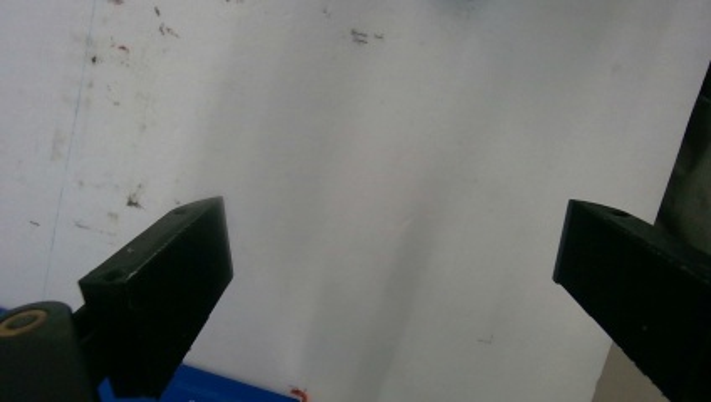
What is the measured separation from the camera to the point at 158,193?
0.190 m

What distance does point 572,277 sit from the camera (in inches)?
3.11

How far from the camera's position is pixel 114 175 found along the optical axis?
19.1 cm

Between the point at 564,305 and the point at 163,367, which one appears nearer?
the point at 163,367

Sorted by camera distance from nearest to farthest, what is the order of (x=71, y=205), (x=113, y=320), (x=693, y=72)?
(x=113, y=320)
(x=693, y=72)
(x=71, y=205)

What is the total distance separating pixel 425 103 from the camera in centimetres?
17.9

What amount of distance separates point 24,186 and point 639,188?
31.8 centimetres

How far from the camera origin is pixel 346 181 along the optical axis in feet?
0.604

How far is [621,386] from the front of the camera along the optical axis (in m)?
0.185

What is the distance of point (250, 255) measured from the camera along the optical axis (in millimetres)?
190

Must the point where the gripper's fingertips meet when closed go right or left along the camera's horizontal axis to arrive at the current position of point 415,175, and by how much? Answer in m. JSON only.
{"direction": "right", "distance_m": 0.020}

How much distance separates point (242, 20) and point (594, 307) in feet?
0.615

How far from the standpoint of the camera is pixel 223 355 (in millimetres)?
195

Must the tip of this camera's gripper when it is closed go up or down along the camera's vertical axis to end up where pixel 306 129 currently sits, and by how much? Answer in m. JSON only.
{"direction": "up", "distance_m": 0.043}

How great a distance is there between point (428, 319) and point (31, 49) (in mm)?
250

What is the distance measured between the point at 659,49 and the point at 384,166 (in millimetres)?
141

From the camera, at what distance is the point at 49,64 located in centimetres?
18.9

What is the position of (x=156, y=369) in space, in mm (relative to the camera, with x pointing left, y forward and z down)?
(37, 68, 32)

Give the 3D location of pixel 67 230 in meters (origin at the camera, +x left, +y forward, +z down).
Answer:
(0.156, 0.195, 0.016)

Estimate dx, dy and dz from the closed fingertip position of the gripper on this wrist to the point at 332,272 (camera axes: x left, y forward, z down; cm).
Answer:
(2.1, 7.5, 2.9)

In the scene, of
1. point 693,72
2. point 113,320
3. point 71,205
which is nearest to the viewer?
point 113,320

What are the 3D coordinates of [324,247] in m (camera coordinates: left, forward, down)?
(0.016, 0.187, 0.023)

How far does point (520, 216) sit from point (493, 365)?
7.9 cm

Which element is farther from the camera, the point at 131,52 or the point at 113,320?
the point at 131,52

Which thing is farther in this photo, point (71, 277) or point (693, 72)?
point (71, 277)

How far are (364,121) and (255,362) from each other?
0.140 metres

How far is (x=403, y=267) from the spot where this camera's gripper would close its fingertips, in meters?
0.078
